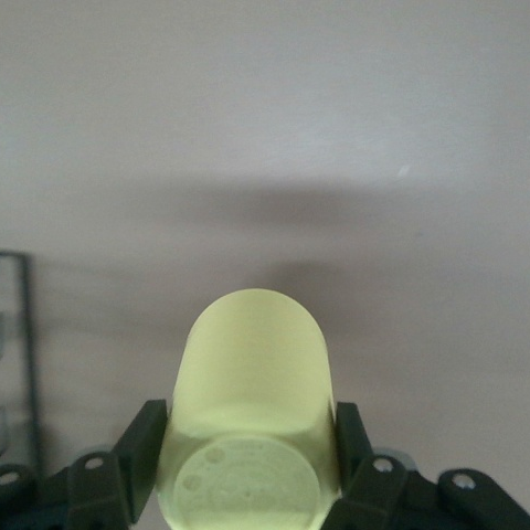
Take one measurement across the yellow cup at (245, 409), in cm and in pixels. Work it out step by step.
Actual size ≈ 5.3 cm
Opposite edges: (172, 409), (332, 409)
Apparent size = 332 − 172 = 160 px
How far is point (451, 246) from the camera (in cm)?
32.2
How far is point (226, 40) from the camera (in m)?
0.303
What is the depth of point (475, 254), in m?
0.322
